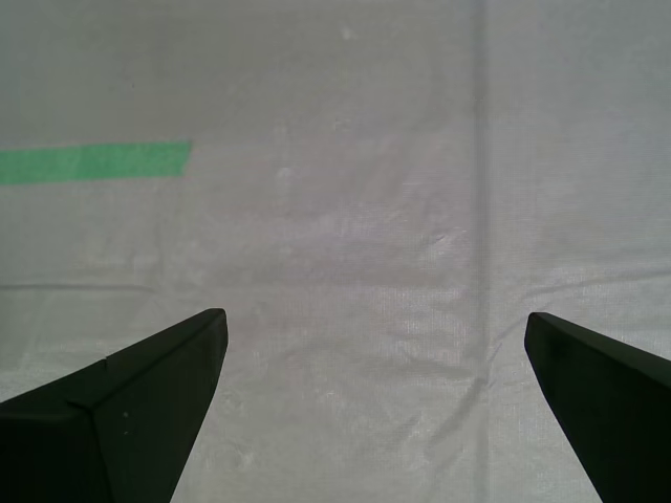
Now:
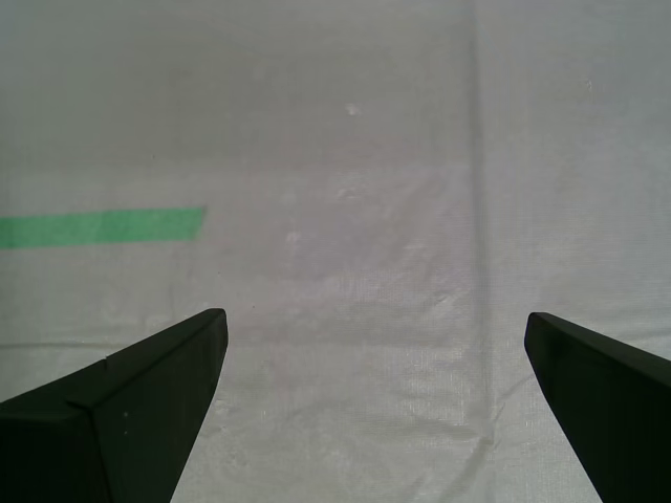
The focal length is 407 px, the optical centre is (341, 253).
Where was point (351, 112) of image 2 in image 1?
[346, 37]
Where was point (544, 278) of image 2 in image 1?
[546, 217]
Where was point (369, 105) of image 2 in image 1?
[366, 28]
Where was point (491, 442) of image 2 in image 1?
[485, 383]
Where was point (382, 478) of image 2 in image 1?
[376, 418]
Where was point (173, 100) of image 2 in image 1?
[152, 21]
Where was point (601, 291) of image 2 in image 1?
[604, 232]
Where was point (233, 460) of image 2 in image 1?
[226, 401]
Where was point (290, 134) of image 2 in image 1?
[281, 61]
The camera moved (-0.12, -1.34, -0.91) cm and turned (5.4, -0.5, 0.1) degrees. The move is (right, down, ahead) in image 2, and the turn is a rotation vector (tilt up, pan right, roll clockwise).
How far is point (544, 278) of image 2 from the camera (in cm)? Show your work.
In image 1: (546, 217)
Lens distortion: small
Without the rotation = (546, 217) rotated by (-5.4, 0.5, -0.1) degrees = (550, 255)
Disparity in y = 255 - 278 = -23 px
Pixels from centre = 255 - 253 = 2 px
Depth = (focal length * move down - pixels from centre * move ahead) / disparity = (407 * (-1.34) - 2 * (-0.91)) / (-23) = (-545.38 - (-1.82)) / (-23) = -543.56 / (-23) = 23.6 cm
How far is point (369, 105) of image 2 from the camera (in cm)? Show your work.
In image 1: (366, 28)
Lens distortion: small
Without the rotation = (366, 28) rotated by (-5.4, 0.5, -0.1) degrees = (368, 76)
Disparity in y = 76 - 105 = -29 px
Pixels from centre = 76 - 253 = -177 px
Depth = (focal length * move down - pixels from centre * move ahead) / disparity = (407 * (-1.34) - (-177) * (-0.91)) / (-29) = (-545.38 - 161.07) / (-29) = -706.45 / (-29) = 24.4 cm
